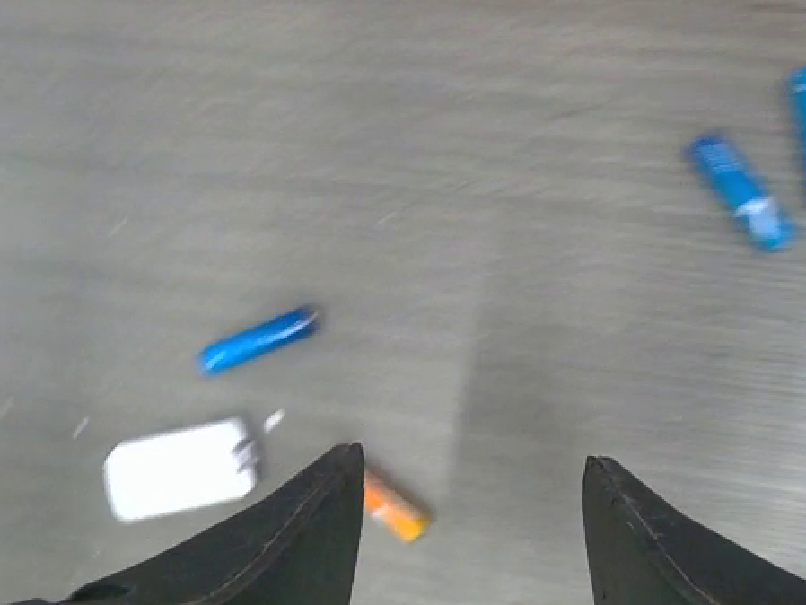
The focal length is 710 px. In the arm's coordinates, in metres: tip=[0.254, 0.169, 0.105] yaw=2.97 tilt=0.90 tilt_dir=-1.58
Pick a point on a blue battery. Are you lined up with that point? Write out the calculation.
Blue battery: at (715, 157)
Going straight down, the gripper lands at: (528, 438)
Offset right in the image ≈ 0.059 m
Offset up in the image ≈ 0.088 m
Image right, in the arm's axes = (cos(yaw), sin(yaw)) = (cos(2.97), sin(2.97)) = (-0.985, 0.171)
Image up, in the arm's axes = (-sin(yaw), cos(yaw)) = (-0.171, -0.985)
Move = offset right × image right + offset up × image up = 0.059 × (-0.985, 0.171) + 0.088 × (-0.171, -0.985) = (-0.073, -0.077) m
New position = tip + move = (0.254, 0.169) + (-0.073, -0.077) = (0.181, 0.092) m
Length of the move = √((-0.073)² + (-0.077)²) = 0.106 m
Lined up (within 0.02 m)? 0.106 ≥ 0.02, so no
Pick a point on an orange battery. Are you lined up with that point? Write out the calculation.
Orange battery: at (386, 507)
Going straight down, the gripper lands at: (528, 438)
Offset right in the image ≈ -0.048 m
Offset up in the image ≈ -0.023 m
Image right, in the arm's axes = (cos(yaw), sin(yaw)) = (cos(2.97), sin(2.97)) = (-0.985, 0.171)
Image up, in the arm's axes = (-sin(yaw), cos(yaw)) = (-0.171, -0.985)
Move = offset right × image right + offset up × image up = -0.048 × (-0.985, 0.171) + (-0.023) × (-0.171, -0.985) = (0.051, 0.014) m
New position = tip + move = (0.254, 0.169) + (0.051, 0.014) = (0.305, 0.183) m
Length of the move = √(0.051² + 0.014²) = 0.053 m
Lined up (within 0.02 m)? 0.053 ≥ 0.02, so no
